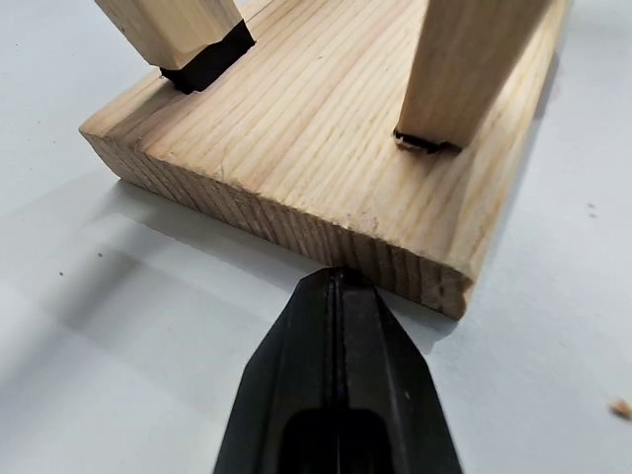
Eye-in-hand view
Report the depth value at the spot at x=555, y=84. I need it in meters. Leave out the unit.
0.131

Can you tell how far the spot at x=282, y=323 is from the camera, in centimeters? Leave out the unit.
6.8

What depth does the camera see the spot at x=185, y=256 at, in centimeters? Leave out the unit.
10.7

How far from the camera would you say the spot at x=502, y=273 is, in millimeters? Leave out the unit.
91

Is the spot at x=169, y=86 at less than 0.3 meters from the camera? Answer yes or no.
Yes

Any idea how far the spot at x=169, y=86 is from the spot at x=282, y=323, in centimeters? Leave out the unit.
11.6

